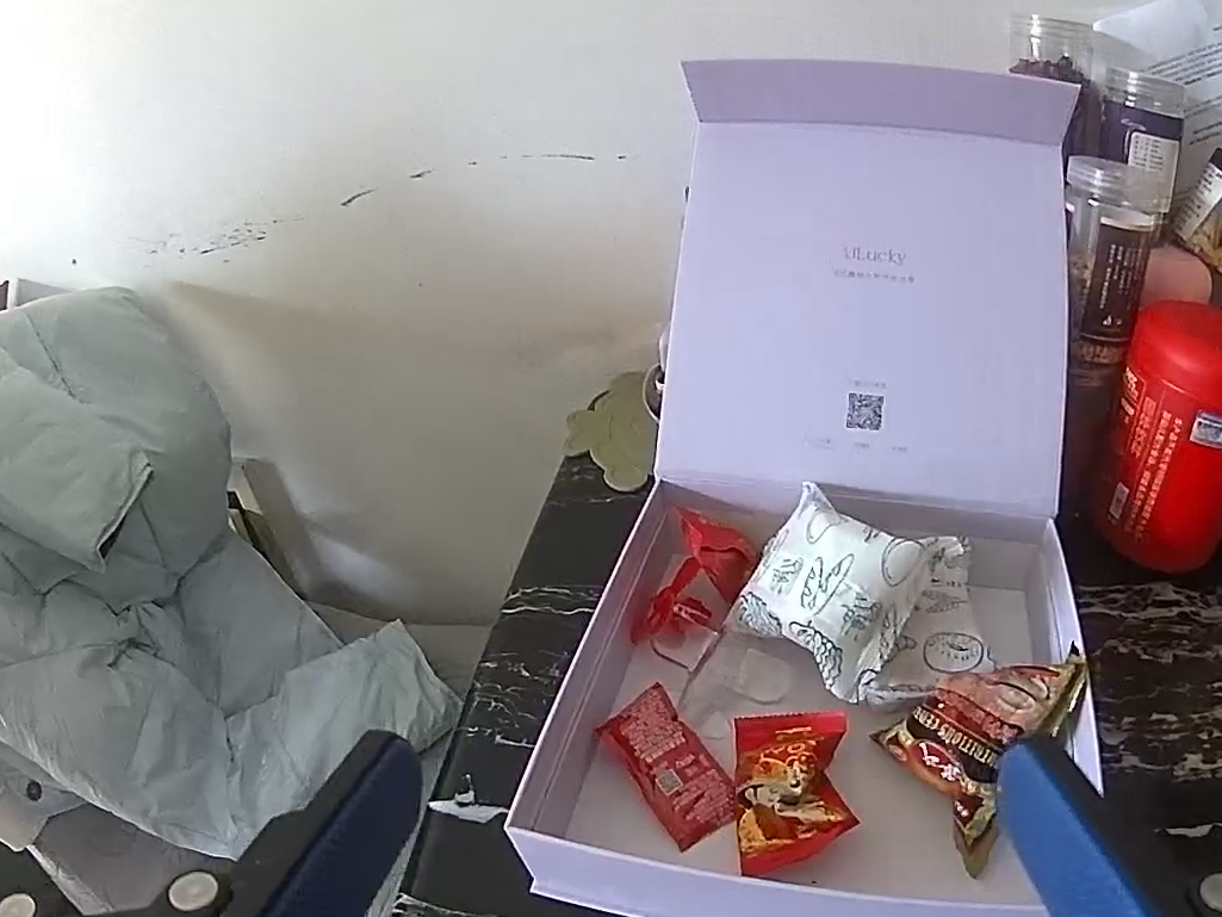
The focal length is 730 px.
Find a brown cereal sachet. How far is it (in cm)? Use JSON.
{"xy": [975, 731], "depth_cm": 27.8}
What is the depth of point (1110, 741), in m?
0.324
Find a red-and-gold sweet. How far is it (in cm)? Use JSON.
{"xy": [791, 797], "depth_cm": 28.7}
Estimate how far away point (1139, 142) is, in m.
0.368
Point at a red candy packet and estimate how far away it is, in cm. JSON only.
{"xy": [668, 767], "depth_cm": 31.3}
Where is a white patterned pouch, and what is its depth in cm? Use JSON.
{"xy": [838, 594], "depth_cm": 31.0}
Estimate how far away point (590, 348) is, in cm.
61.8
